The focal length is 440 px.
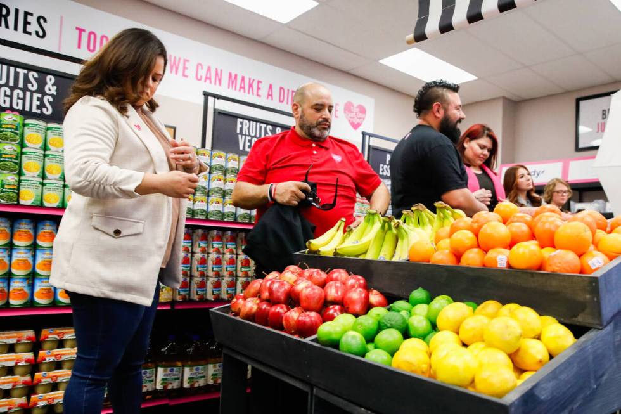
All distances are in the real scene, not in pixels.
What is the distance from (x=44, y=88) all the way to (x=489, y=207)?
2.92m

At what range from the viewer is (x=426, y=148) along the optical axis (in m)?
2.30

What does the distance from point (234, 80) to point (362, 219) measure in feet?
11.9

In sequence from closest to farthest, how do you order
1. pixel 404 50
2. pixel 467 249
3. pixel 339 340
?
pixel 339 340 < pixel 467 249 < pixel 404 50

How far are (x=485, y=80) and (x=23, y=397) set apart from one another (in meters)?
6.42

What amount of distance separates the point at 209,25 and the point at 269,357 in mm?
4736

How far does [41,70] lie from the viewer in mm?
2594

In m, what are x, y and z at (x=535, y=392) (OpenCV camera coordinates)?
(0.39, 0.32, 0.76)

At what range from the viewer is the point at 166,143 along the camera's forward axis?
5.94 ft

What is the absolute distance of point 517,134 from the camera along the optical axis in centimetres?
732

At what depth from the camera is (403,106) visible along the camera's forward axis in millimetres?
7219

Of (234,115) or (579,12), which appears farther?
(579,12)

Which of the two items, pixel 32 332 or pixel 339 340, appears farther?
pixel 32 332

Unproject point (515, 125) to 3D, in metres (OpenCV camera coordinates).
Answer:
(3.41, -1.35, 7.33)

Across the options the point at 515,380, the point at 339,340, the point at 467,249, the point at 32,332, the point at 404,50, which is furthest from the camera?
the point at 404,50

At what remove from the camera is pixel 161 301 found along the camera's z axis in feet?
9.07

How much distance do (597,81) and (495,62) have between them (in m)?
1.72

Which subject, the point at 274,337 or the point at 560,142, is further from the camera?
the point at 560,142

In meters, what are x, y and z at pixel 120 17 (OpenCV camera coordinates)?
(-1.94, -1.93, 4.49)

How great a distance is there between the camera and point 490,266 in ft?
3.96

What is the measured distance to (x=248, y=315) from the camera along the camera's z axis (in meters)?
1.41

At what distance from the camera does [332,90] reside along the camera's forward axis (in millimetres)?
6227

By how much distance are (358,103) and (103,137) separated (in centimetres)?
539
